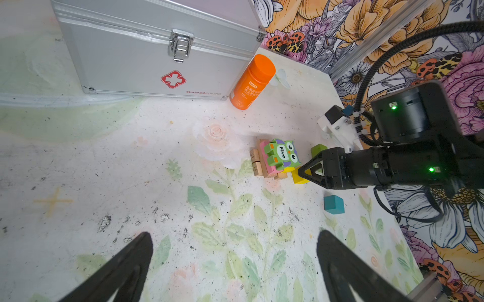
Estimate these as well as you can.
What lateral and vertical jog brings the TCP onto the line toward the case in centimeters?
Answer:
left by 11.8 cm, then up by 9.5 cm
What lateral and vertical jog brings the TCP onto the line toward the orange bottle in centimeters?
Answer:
right by 4.9 cm, then up by 5.8 cm
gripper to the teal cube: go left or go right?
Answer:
right
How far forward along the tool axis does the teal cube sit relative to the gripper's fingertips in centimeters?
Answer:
approximately 22.8 cm
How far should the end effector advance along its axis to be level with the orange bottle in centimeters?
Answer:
approximately 28.2 cm
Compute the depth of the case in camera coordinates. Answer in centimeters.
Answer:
approximately 22.7 cm
